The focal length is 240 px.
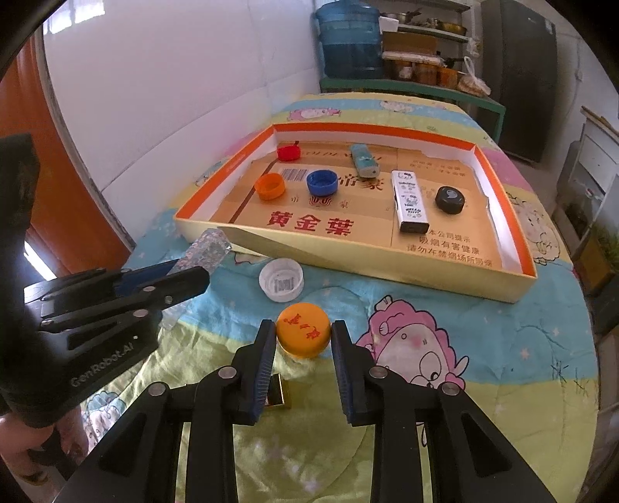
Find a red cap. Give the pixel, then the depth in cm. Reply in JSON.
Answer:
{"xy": [288, 153], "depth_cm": 27.4}

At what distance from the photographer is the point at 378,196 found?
0.704 feet

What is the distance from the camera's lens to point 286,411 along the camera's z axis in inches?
4.56

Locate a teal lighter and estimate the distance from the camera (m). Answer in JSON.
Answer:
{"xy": [364, 161], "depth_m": 0.232}

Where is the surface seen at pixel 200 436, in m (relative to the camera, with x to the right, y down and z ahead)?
(-0.028, 0.046, 0.047)

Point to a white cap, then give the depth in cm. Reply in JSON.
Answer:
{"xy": [281, 279], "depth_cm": 16.6}

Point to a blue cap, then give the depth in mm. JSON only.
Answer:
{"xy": [322, 182], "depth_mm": 226}

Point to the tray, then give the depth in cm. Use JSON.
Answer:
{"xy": [445, 284], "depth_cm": 14.2}

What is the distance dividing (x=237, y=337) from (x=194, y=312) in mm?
44

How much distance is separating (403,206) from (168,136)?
30.5 cm

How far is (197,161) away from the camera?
31.6 cm

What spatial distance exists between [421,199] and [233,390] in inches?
7.91

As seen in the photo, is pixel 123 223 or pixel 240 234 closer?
pixel 240 234

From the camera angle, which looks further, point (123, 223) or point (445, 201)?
point (123, 223)

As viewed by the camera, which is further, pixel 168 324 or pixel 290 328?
pixel 168 324

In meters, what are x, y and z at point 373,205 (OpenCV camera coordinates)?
(0.063, -0.054, 0.209)

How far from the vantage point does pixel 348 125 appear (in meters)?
0.285

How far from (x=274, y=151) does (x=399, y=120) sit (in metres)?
0.259

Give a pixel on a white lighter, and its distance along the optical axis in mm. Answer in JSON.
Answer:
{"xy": [409, 201], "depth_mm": 190}

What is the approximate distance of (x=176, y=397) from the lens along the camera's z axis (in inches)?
2.56

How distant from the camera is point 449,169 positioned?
0.242 meters

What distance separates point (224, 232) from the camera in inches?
7.02

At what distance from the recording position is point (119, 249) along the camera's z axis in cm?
22.2
